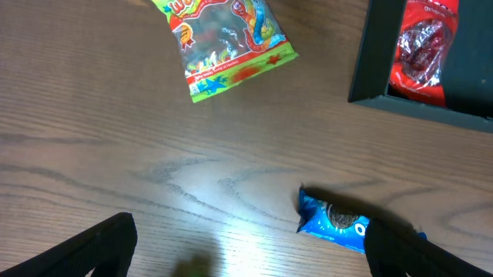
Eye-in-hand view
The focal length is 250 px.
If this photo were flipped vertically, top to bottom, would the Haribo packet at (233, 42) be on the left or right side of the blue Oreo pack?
Left
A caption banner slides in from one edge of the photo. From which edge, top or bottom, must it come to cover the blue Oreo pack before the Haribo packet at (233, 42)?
Bottom
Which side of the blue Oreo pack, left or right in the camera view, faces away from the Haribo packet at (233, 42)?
Right
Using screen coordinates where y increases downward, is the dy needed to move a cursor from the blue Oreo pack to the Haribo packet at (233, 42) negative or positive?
Negative
